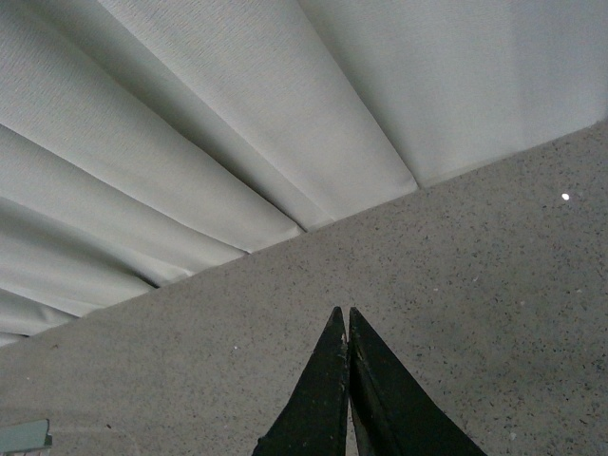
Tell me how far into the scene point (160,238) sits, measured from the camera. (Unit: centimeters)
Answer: 43.1 centimeters
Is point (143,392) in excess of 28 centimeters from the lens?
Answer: yes
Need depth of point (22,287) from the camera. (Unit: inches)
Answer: 20.2 inches
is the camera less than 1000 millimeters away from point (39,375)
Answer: yes
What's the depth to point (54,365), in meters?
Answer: 0.623 meters
